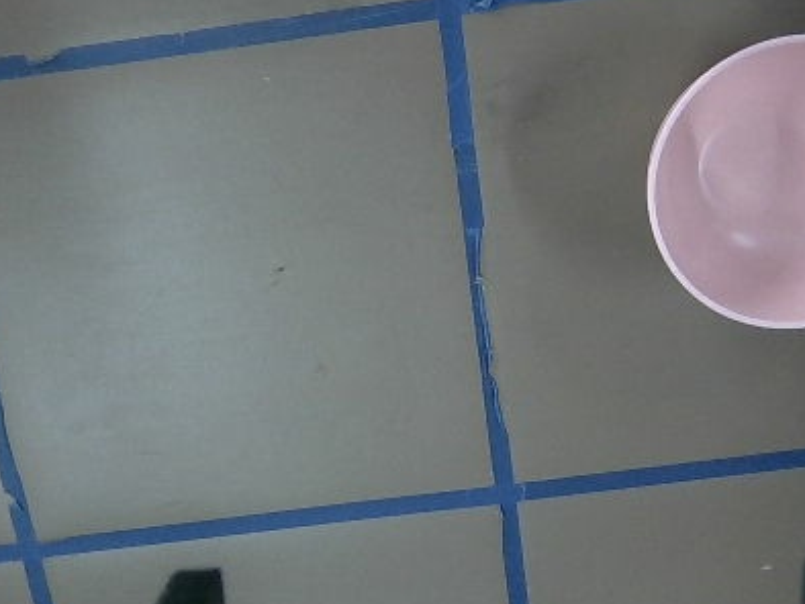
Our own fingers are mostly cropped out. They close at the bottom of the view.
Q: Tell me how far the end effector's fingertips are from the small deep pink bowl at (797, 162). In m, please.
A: 0.323 m.
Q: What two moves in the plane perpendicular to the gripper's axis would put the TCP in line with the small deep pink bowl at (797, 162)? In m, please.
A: Right by 0.149 m / up by 0.067 m.
